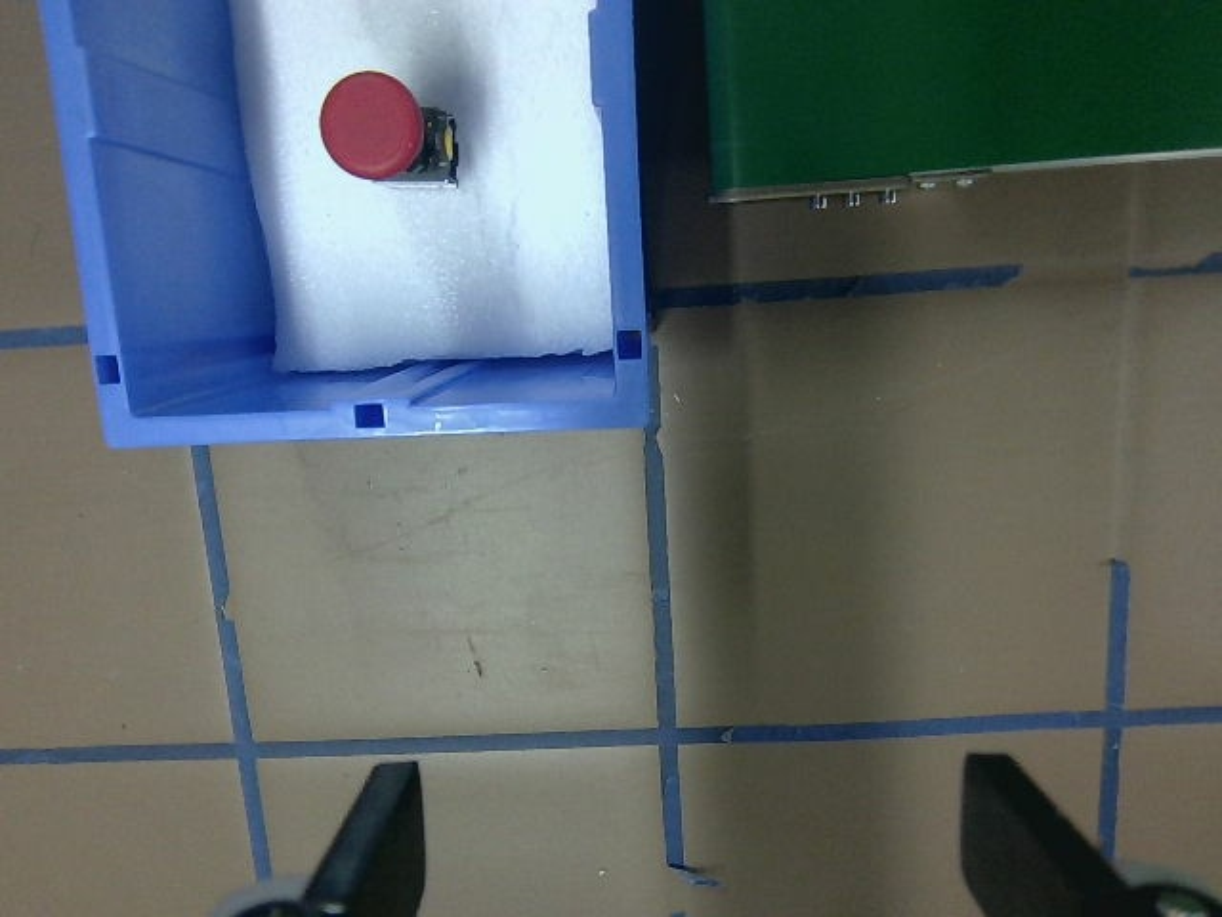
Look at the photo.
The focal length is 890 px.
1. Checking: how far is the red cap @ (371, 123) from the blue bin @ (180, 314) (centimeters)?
11.3 cm
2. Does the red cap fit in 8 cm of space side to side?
yes
